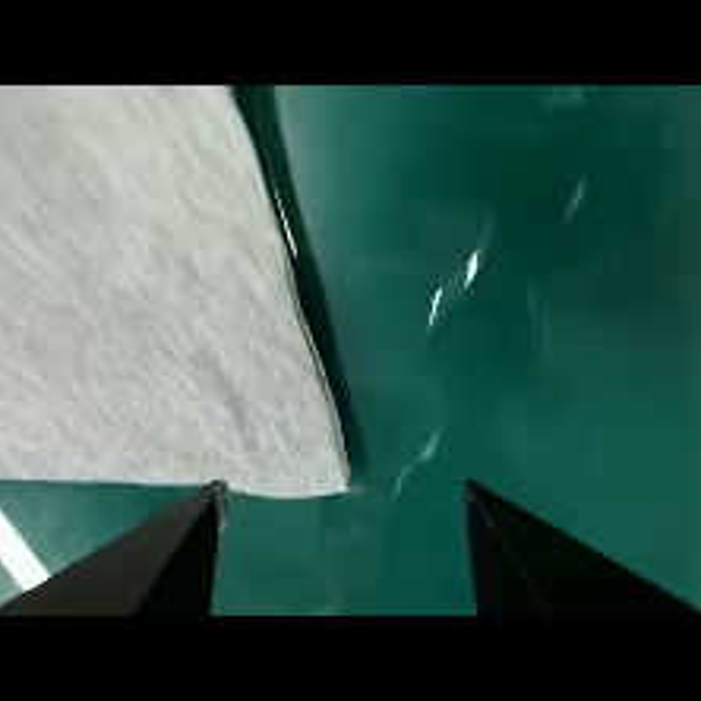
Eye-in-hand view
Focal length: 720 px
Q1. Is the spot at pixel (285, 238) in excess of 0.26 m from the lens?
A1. nope

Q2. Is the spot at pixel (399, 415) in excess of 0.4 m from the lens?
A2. nope

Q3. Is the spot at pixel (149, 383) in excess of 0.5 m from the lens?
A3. nope

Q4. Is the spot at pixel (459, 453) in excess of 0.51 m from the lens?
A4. nope

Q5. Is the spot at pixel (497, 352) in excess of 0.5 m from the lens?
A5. nope

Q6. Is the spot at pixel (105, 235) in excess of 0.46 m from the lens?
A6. nope

